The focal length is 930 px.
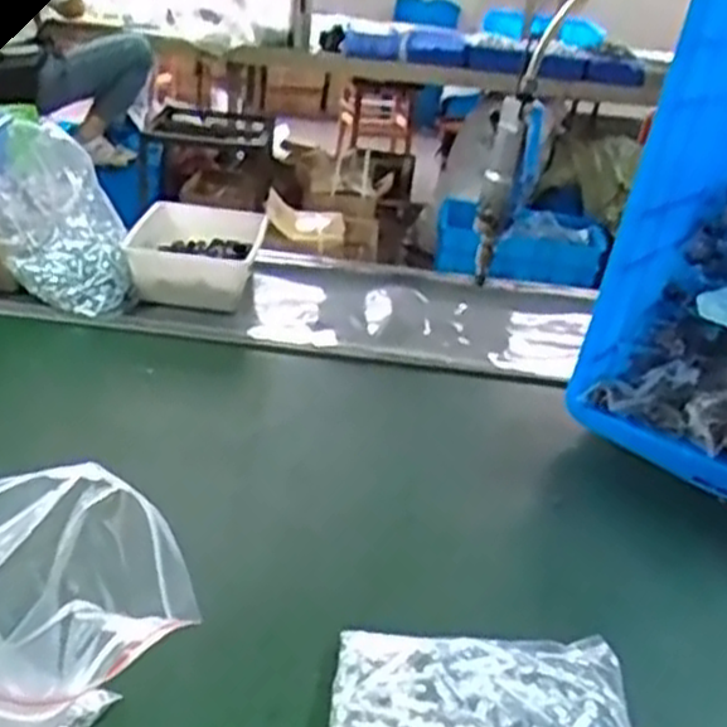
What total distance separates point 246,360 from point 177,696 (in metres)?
0.53

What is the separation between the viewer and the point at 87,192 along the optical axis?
1146 millimetres

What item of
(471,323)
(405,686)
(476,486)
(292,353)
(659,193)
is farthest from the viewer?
(471,323)

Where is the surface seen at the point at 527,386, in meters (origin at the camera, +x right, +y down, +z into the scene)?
(0.185, 0.026, 1.061)

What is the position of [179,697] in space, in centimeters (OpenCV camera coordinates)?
(-11.7, 21.2, 58.4)

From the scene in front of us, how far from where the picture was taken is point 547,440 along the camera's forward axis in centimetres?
93.8

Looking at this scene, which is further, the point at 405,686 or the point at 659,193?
the point at 659,193

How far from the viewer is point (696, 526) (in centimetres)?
86.7

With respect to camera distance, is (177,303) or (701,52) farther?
(177,303)

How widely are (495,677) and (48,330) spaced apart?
0.69 m

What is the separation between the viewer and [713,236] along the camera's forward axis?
40.44 inches

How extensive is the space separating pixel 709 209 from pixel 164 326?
2.129 feet

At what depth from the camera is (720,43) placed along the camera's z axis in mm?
879

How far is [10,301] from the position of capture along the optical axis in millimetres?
1104

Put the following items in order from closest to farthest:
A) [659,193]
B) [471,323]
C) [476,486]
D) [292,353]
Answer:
[476,486] → [659,193] → [292,353] → [471,323]

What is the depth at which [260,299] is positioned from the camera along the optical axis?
1.32 metres

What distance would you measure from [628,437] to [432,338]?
33.2cm

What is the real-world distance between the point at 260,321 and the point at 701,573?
2.370 ft

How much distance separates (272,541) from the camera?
0.82 meters

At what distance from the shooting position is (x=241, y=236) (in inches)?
50.31

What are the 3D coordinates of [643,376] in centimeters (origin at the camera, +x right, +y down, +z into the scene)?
(27.4, 1.3, 92.2)

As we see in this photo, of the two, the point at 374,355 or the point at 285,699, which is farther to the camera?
the point at 374,355

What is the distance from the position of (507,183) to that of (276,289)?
0.44 meters
